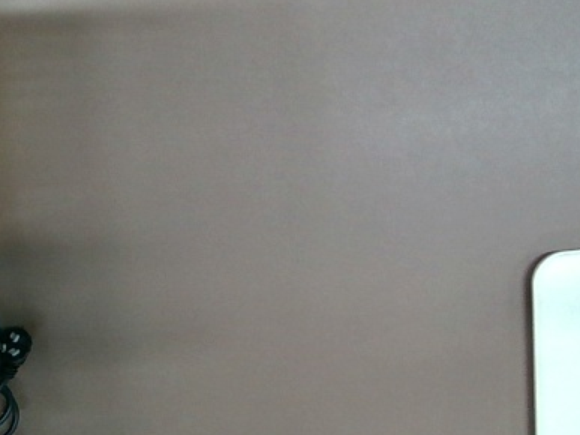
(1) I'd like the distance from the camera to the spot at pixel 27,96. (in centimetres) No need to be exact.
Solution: Around 57 centimetres.
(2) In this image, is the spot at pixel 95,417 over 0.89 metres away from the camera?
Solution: No.
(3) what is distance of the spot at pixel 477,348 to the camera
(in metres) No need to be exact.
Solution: Around 0.62 metres.
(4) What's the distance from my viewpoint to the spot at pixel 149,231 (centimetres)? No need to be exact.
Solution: Around 59 centimetres.
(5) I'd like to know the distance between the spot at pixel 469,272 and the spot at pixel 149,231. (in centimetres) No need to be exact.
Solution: Around 34 centimetres.
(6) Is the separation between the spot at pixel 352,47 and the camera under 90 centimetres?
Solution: Yes.
